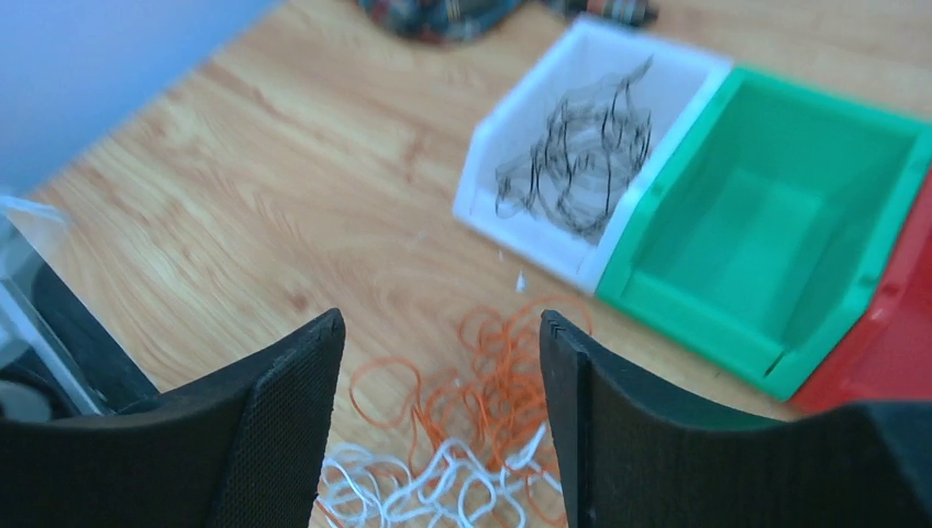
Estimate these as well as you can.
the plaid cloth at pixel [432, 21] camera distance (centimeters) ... 48.8
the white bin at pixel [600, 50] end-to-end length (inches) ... 7.5
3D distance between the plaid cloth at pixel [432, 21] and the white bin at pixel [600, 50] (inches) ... 8.0
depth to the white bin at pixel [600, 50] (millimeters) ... 364
